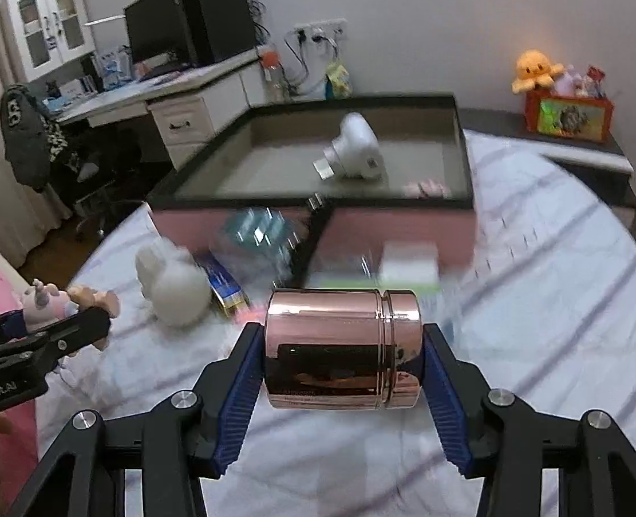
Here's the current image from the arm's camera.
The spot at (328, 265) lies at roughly 27.6 cm from the camera.
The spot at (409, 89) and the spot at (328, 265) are 131.9 cm apart.
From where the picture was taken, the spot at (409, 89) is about 132.4 cm away.
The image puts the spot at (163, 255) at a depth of 25.2 cm.
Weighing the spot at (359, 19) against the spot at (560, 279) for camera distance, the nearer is the spot at (560, 279).
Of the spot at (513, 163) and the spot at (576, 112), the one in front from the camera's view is the spot at (513, 163).
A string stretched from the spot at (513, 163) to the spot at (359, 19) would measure 122.1 cm.
